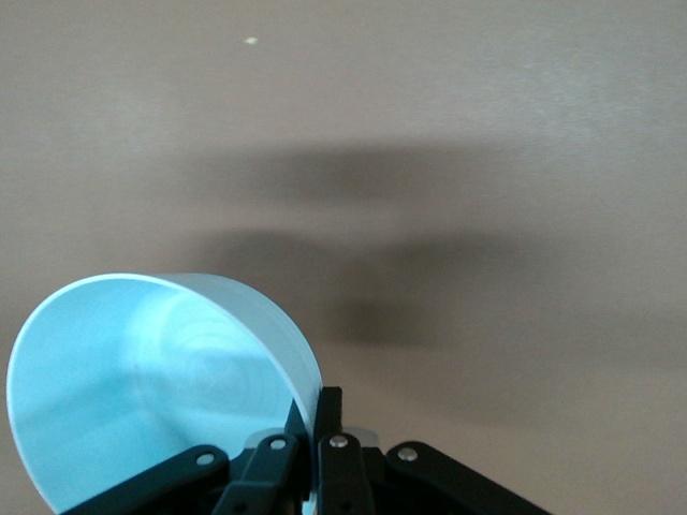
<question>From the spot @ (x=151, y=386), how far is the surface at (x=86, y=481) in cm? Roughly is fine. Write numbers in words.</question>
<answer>four centimetres</answer>
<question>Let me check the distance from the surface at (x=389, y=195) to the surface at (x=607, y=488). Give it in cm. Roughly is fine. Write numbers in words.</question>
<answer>twenty-two centimetres</answer>
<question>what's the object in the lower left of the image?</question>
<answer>a light blue cup</answer>
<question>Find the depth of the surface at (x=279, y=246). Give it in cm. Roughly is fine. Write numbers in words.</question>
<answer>twenty-six centimetres</answer>
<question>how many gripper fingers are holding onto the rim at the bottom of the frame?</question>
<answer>two</answer>
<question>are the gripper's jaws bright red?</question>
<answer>no, they're black</answer>
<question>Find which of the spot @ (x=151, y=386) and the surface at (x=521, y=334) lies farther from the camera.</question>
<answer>the surface at (x=521, y=334)</answer>
